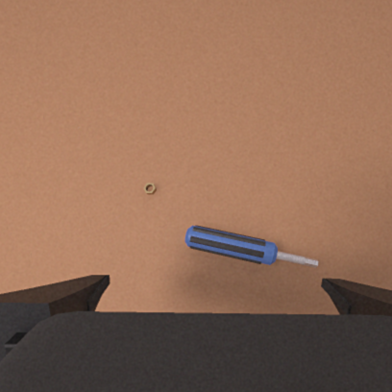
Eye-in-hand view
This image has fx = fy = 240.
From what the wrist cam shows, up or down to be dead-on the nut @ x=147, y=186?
From the wrist cam's viewpoint, getting the tool on the nut @ x=147, y=186 means going up.
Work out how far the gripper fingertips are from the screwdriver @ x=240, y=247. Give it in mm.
Distance from the fingertips to the screwdriver @ x=240, y=247: 66 mm.
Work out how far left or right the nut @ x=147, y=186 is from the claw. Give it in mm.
The horizontal offset in the image from the tool tip to the nut @ x=147, y=186 is 57 mm left.
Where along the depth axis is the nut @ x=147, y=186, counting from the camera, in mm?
Measured from the camera, the nut @ x=147, y=186 is 224 mm away.
